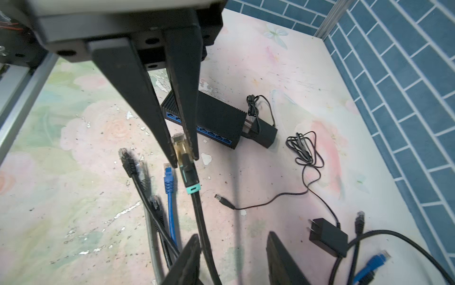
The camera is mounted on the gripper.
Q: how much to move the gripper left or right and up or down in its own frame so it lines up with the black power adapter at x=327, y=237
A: right: 15.1 cm / down: 13.9 cm
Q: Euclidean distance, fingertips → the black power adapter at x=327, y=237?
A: 22.9 cm
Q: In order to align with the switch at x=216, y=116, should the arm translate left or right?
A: left
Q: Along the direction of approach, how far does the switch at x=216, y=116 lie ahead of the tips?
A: 21.9 cm
